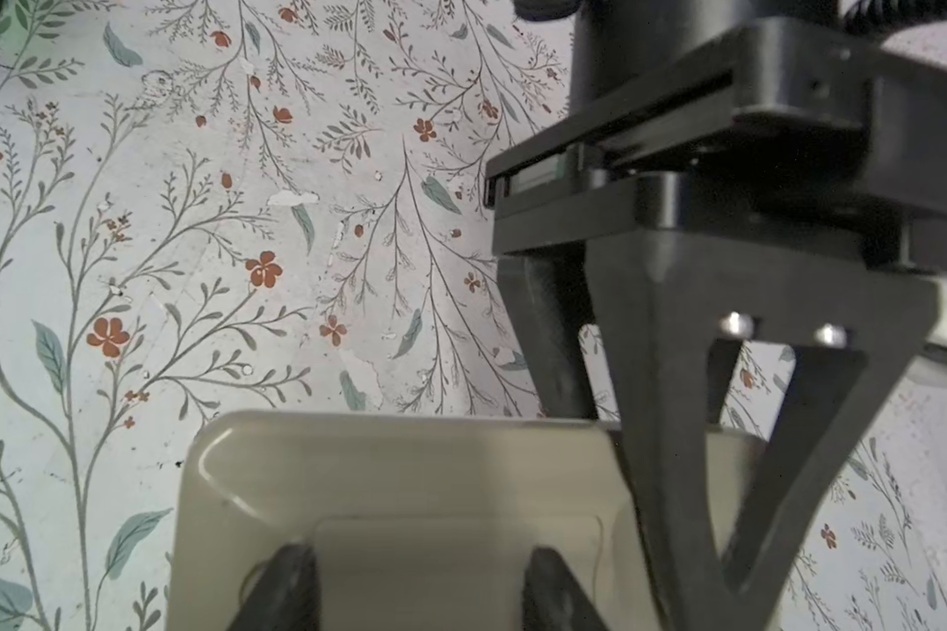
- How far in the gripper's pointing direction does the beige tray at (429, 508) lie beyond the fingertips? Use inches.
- 0.5 in.
